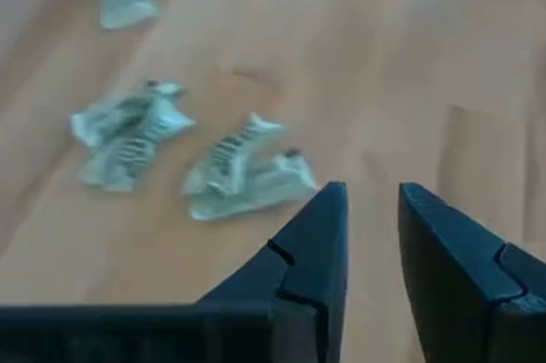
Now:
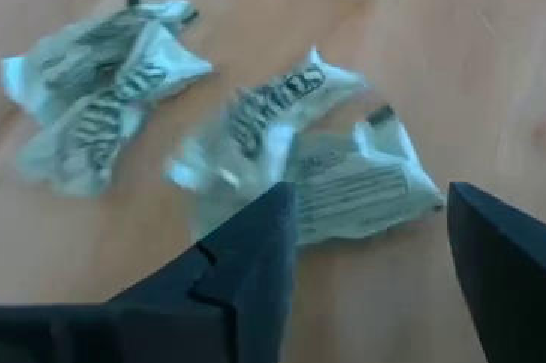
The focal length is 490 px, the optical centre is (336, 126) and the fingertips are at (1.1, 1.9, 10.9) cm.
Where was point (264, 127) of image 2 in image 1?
[230, 158]
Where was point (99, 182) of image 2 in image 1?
[134, 184]
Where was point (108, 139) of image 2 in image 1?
[140, 160]
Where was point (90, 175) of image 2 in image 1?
[127, 180]
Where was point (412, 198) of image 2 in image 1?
[304, 189]
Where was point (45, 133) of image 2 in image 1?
[97, 157]
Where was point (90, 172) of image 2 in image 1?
[127, 178]
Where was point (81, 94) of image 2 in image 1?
[115, 136]
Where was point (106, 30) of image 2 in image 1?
[131, 100]
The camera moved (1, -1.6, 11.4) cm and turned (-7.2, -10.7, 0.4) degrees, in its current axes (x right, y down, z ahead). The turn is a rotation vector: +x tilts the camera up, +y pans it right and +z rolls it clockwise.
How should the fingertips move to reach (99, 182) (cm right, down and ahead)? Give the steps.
Same point in image 1: (134, 184)
Lens distortion: small
Without the rotation = (134, 184) rotated by (7.2, 10.7, -0.4) degrees = (236, 122)
Parallax in x = 236 − 99 = 137 px
Pixels from centre = 236 − 336 = -100 px
Depth = (focal length × move right − pixels from centre × move ahead) / parallax = (490 × 1 − (-100) × 11.4) / 137 = (490 − (-1140)) / 137 = 1630 / 137 = 11.9 cm
Right of the camera = (x − centre x) × depth / focal length = (99 − 336) × 11.9 / 490 = -5.8 cm
Down from the camera = (y − centre y) × depth / focal length = (182 − 126) × 11.9 / 490 = 1.4 cm
From the fingertips = (right, down, depth) − fingertips = (-5.8, 1.4, 11.9) − (1.1, 1.9, 10.9) = (-6.9, -0.5, 1.0) cm
Is that point where the fingertips would close? no
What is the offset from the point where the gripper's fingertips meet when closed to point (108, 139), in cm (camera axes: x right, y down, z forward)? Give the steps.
Same point in image 1: (140, 160)
Lens distortion: small
Without the rotation = (140, 160) rotated by (7.2, 10.7, -0.4) degrees = (240, 99)
Parallax in x = 240 − 108 = 132 px
Pixels from centre = 240 − 336 = -96 px
Depth = (focal length × move right − pixels from centre × move ahead) / parallax = (490 × 1 − (-96) × 11.4) / 132 = (490 − (-1094.4)) / 132 = 1584.4 / 132 = 12.0 cm
Right of the camera = (x − centre x) × depth / focal length = (108 − 336) × 12.0 / 490 = -5.6 cm
Down from the camera = (y − centre y) × depth / focal length = (139 − 126) × 12.0 / 490 = 0.3 cm
From the fingertips = (right, down, depth) − fingertips = (-5.6, 0.3, 12.0) − (1.1, 1.9, 10.9) = (-6.7, -1.6, 1.1) cm
Is that point where the fingertips would close? no
